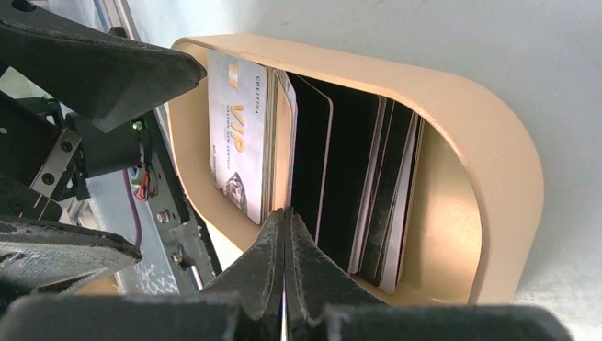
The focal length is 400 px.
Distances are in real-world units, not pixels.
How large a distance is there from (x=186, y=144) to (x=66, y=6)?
0.420 metres

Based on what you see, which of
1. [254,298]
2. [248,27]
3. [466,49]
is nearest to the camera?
[254,298]

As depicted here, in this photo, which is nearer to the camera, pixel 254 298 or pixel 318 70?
pixel 254 298

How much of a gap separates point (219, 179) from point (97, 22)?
30.7cm

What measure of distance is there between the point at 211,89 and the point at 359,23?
9.1 cm

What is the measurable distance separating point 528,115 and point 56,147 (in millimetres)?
204

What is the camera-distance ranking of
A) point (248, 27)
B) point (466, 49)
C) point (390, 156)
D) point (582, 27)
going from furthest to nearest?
point (248, 27) → point (390, 156) → point (466, 49) → point (582, 27)

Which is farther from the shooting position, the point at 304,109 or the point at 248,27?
the point at 248,27

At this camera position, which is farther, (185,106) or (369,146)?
(185,106)

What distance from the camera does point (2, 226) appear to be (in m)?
0.114

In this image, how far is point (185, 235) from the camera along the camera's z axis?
38.8 centimetres

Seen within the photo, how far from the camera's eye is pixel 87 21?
45.8 centimetres

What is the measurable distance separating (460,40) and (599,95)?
4.3 cm

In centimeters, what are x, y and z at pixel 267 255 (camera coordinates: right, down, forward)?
(-0.8, 2.1, 9.9)

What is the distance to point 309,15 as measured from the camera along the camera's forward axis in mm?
181

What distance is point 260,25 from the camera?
211 mm

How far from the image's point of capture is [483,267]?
9.9 centimetres

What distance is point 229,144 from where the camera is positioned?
0.215m

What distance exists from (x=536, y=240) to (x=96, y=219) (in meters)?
0.840

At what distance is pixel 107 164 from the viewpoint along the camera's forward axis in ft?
1.160

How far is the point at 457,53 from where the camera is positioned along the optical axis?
13.3 cm

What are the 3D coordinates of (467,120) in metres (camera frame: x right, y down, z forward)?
(0.043, -0.013, 0.105)

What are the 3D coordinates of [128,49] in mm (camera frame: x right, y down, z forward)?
(-71, -50, 161)
